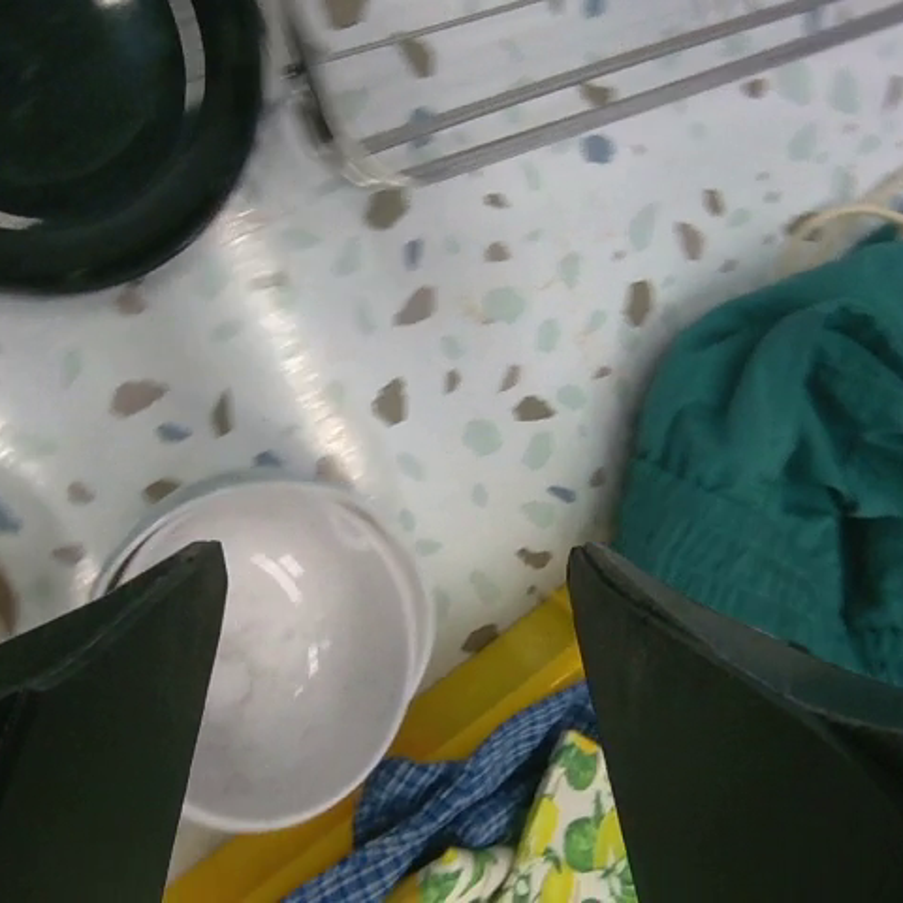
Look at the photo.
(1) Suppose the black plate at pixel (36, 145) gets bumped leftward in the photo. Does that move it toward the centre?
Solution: No.
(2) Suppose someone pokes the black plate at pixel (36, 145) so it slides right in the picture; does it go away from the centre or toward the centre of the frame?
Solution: Toward the centre.
